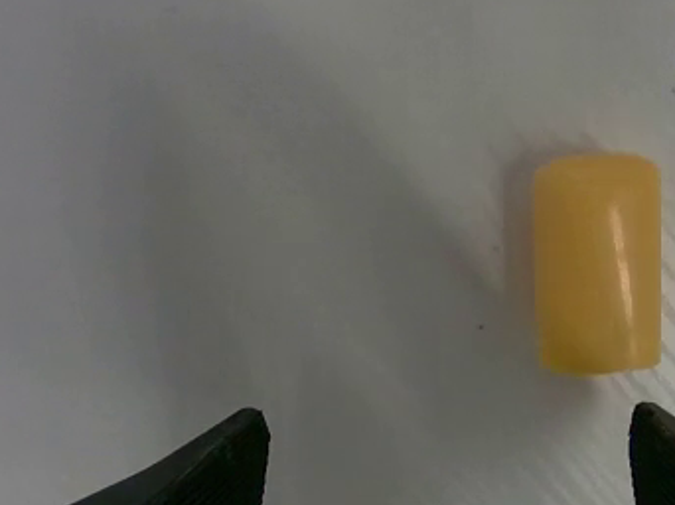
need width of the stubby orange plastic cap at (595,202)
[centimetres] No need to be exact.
2 cm.
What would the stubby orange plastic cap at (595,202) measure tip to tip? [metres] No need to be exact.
0.04 m.
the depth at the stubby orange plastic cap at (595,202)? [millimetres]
136 mm.
